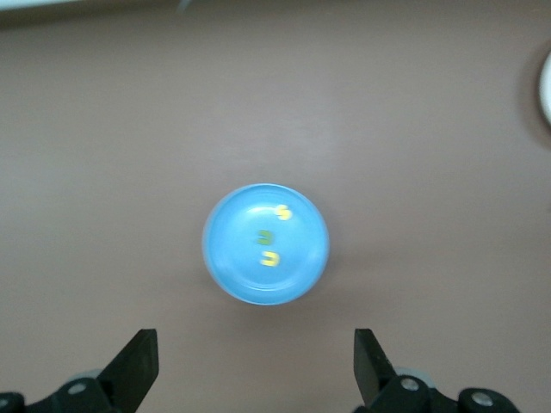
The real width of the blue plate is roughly 20 cm.
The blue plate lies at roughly 56 cm from the camera.
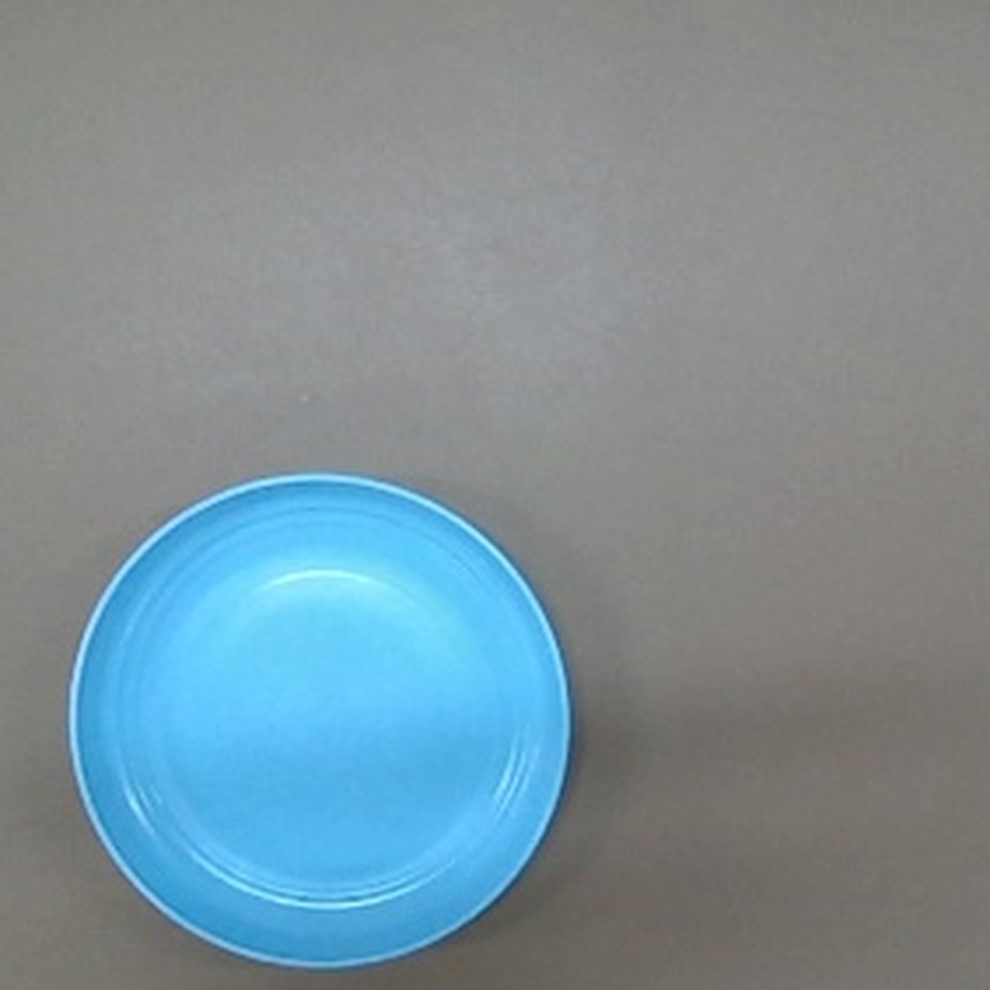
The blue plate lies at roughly 55 cm from the camera.
